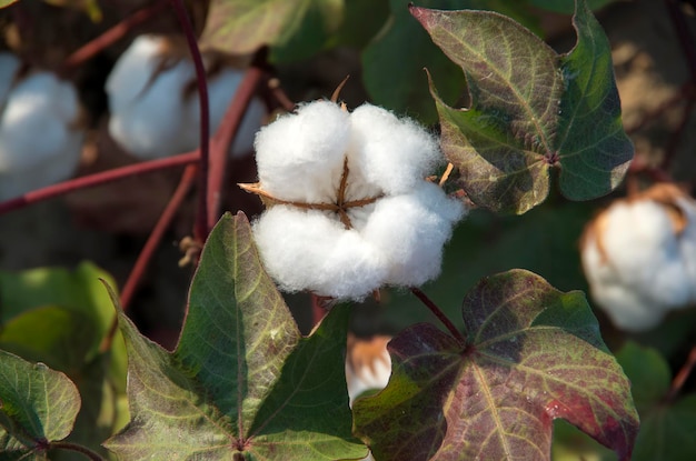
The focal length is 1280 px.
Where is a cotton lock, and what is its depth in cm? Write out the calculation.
Position in the image: (349, 201)
Endpoints: (258, 134), (438, 266)
Size in pixels = √((438 − 258)² + (266 − 134)²) = 223 px
Real size ≈ 7.2 cm
Depth = focal length × real size ÷ size in pixels = 1280 × 7.2 ÷ 223 = 41.3 cm
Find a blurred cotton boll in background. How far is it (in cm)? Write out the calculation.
Position in the image: (171, 100)
Endpoints: (106, 86), (262, 119)
Size in pixels = √((262 − 106)² + (119 − 86)²) = 159 px
Real size ≈ 7.6 cm
Depth = focal length × real size ÷ size in pixels = 1280 × 7.6 ÷ 159 = 61.2 cm
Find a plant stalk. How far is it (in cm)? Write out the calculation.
Position in the image: (439, 314)
Endpoints: (413, 287), (465, 344)
Size in pixels = √((465 − 413)² + (344 − 287)²) = 77 px
Real size ≈ 2.6 cm
Depth = focal length × real size ÷ size in pixels = 1280 × 2.6 ÷ 77 = 43.2 cm
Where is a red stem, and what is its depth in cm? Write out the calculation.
Position in the image: (151, 247)
Endpoints: (100, 349), (194, 164)
Size in pixels = √((194 − 100)² + (349 − 164)²) = 208 px
Real size ≈ 9.7 cm
Depth = focal length × real size ÷ size in pixels = 1280 × 9.7 ÷ 208 = 59.7 cm
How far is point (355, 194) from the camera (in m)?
0.421
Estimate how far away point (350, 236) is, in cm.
41.0
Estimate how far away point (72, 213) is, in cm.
72.5
